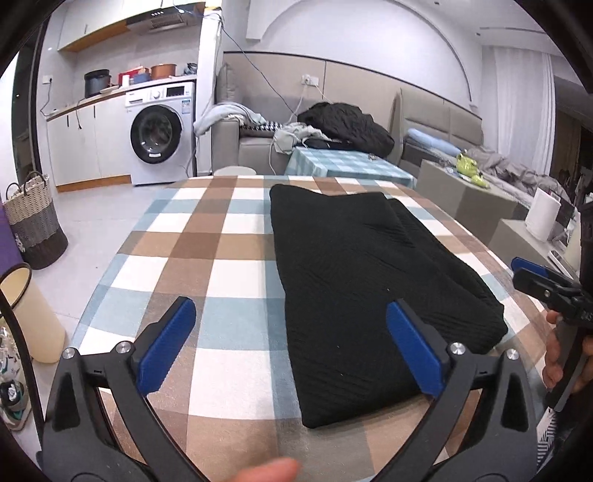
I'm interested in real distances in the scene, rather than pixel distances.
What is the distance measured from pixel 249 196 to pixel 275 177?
0.510 feet

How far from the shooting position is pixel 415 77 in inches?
88.04

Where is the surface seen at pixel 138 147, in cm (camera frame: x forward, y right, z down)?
(163.2, -137.7, -78.7)

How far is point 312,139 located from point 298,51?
142.9 centimetres

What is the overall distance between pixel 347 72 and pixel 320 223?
2695mm

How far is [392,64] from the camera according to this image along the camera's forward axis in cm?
212.9

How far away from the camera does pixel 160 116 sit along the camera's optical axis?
154.0 cm

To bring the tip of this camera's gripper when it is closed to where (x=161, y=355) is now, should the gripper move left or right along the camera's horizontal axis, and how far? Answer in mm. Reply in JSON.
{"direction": "left", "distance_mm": 51}

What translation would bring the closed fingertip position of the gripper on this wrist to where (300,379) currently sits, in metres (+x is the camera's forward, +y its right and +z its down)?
(0.019, 0.009, 0.077)

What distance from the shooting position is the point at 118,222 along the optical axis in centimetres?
126.1

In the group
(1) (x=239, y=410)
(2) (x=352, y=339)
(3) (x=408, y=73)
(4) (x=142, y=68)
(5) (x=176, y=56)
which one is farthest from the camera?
(3) (x=408, y=73)

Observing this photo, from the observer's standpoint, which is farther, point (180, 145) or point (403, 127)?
point (403, 127)

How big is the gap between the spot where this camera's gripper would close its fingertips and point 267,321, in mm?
99

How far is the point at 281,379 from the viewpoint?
15.9 centimetres

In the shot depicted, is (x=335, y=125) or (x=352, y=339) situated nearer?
(x=352, y=339)

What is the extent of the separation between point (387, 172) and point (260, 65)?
1890 mm

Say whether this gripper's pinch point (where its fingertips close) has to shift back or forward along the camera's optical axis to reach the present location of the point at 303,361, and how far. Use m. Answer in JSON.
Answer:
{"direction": "forward", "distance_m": 0.032}

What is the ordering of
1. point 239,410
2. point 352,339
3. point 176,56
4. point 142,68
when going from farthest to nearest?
point 176,56 → point 142,68 → point 352,339 → point 239,410

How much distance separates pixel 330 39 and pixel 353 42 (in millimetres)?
294

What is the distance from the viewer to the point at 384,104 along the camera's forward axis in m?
2.42

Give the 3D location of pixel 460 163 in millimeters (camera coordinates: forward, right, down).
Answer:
(862, 856, -348)

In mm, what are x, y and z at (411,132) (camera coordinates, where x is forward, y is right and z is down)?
(2419, 1580, -1303)

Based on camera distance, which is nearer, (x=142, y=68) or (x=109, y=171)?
(x=142, y=68)

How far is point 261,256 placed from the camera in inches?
12.02

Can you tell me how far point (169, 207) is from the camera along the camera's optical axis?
41.2 cm

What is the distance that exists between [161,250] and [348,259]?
0.871 feet

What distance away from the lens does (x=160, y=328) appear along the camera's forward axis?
79mm
